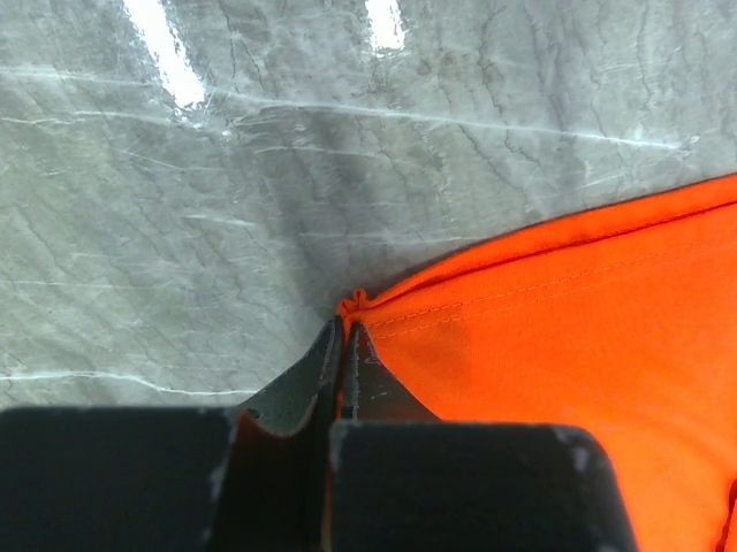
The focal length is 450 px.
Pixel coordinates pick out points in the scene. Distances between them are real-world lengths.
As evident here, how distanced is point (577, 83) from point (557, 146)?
17 mm

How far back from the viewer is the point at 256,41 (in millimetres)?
109

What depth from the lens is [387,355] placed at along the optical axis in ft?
0.521

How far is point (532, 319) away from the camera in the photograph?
0.526 feet

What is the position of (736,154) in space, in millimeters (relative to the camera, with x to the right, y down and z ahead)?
(116, -39, 140)

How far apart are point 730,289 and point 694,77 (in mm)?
86

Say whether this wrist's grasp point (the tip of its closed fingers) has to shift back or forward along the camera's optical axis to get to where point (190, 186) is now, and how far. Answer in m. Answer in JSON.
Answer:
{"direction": "back", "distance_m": 0.025}

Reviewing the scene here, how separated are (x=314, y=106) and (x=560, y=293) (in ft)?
0.338

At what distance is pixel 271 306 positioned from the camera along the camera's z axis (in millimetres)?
148

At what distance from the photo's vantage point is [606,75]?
123 millimetres

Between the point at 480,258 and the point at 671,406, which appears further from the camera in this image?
the point at 671,406

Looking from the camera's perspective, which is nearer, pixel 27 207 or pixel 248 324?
pixel 27 207

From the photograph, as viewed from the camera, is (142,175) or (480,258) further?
(480,258)

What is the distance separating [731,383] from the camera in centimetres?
19.7

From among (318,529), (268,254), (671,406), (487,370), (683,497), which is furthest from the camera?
(683,497)

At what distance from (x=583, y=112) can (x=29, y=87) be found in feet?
0.474

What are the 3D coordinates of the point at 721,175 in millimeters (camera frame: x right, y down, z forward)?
(114, -33, 144)

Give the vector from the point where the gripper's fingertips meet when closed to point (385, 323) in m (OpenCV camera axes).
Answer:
(0.012, -0.002, 0.004)

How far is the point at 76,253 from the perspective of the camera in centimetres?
13.1

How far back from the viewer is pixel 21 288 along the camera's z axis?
134 millimetres

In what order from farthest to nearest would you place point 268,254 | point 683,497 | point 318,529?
point 683,497 > point 268,254 > point 318,529

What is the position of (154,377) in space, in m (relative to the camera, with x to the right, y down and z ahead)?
(-0.075, 0.035, 0.158)

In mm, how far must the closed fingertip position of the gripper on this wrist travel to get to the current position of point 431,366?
36

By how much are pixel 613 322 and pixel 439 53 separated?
0.116 m

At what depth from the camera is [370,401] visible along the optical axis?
0.273 ft

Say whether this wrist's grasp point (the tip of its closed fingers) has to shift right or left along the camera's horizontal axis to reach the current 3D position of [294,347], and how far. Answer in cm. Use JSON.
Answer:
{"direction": "left", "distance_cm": 2.0}

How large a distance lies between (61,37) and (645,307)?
0.645ft
